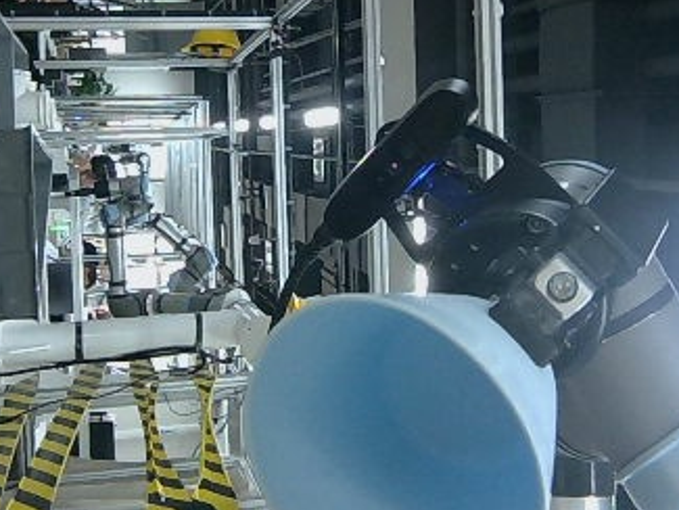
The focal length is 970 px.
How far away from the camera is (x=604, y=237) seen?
1.001 ft

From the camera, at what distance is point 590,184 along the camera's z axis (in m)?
0.46

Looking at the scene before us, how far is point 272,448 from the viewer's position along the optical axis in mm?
241

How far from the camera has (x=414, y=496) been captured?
247 millimetres

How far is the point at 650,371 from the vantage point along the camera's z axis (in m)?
0.49

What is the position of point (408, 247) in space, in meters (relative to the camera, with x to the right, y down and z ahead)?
(0.030, -0.003, 0.428)

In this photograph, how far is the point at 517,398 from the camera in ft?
0.79

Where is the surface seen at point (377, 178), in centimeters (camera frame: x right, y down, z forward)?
(1.6, -3.4, 42.6)

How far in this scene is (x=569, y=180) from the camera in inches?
18.11

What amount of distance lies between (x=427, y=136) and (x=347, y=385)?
0.18 meters

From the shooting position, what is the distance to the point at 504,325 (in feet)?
0.90

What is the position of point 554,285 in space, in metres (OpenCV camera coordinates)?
(0.063, 0.009, 0.289)

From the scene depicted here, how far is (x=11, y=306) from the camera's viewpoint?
6.608 ft
